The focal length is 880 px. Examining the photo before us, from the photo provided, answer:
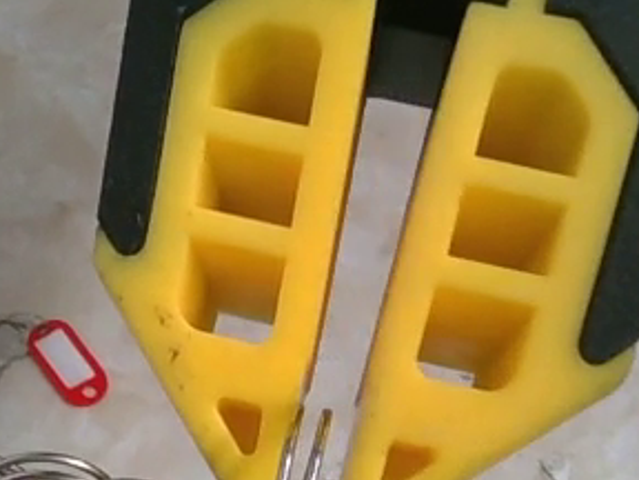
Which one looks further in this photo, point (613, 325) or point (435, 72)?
point (435, 72)

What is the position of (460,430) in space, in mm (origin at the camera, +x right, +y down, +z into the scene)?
(15, 20, 93)

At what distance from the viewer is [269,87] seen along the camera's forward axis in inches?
4.02

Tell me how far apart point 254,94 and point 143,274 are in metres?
0.025

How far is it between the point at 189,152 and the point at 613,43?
1.78 inches

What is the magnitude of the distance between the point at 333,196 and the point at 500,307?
2.1 centimetres

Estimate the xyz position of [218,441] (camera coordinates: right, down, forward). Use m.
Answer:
(-0.011, 0.022, 0.095)

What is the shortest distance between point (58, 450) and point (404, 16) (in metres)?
0.289

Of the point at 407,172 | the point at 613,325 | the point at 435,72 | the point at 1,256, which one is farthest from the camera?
the point at 407,172

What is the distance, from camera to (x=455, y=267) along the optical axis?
0.093 metres

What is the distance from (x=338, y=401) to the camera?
0.390 metres

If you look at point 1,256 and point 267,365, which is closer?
point 267,365

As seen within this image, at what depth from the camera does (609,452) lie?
0.384 meters

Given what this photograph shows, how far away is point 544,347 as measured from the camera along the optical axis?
0.092 meters

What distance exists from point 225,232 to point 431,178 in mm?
23

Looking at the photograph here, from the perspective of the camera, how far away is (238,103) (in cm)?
10.1

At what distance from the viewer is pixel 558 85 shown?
9.3 cm

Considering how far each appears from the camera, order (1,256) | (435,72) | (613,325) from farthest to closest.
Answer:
(1,256) → (435,72) → (613,325)

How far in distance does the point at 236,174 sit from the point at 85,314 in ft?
1.072

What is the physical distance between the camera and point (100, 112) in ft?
1.601

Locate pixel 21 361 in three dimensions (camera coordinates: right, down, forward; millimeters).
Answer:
(-136, 55, 389)

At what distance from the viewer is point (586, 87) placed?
9.2 cm
